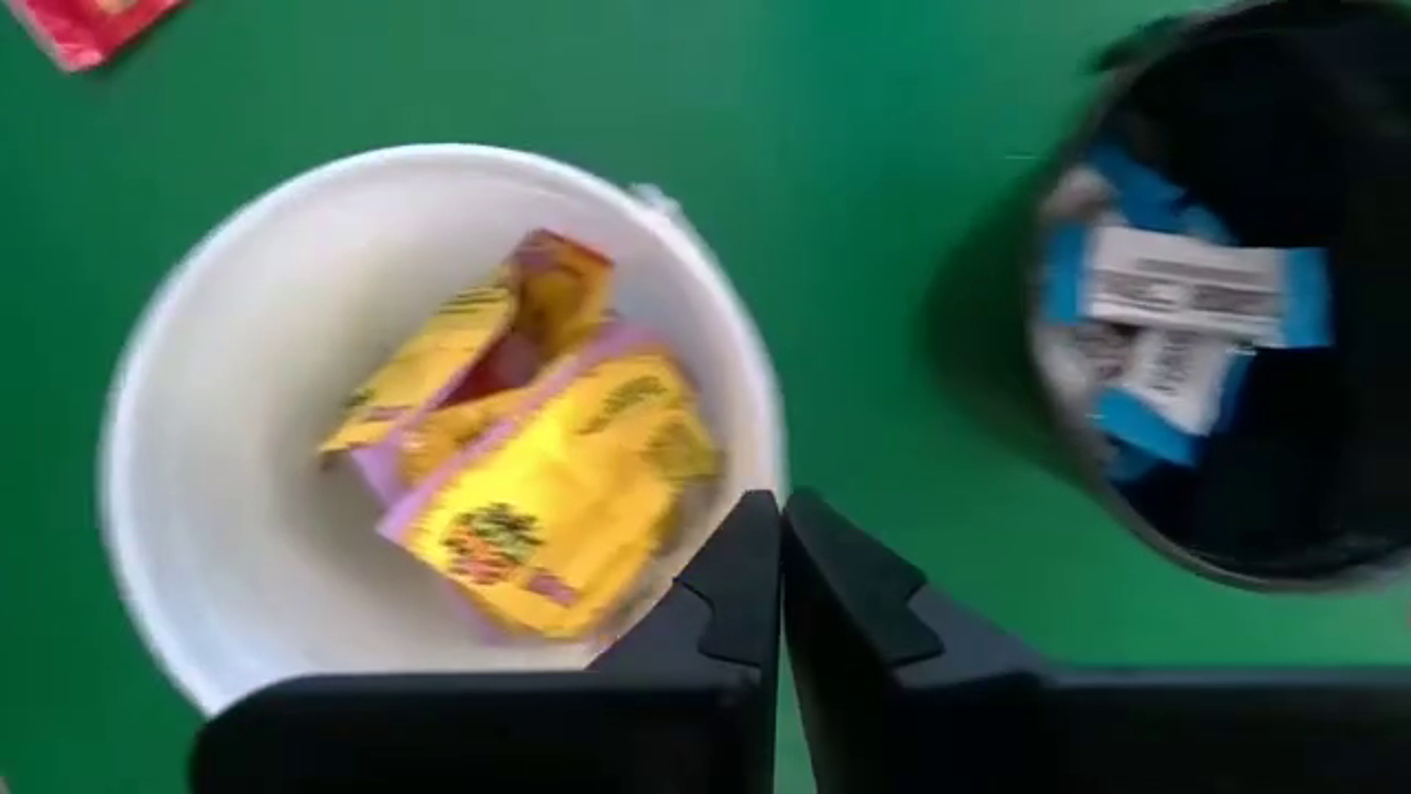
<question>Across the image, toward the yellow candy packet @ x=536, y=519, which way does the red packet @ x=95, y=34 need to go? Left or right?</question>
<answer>right</answer>
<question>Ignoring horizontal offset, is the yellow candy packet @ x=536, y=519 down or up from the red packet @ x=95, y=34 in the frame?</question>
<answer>down</answer>
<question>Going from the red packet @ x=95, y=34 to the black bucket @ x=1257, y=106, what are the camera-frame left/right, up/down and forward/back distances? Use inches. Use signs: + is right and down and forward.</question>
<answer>[15.0, 1.7, -1.7]</answer>
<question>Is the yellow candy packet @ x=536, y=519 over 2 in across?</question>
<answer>yes</answer>
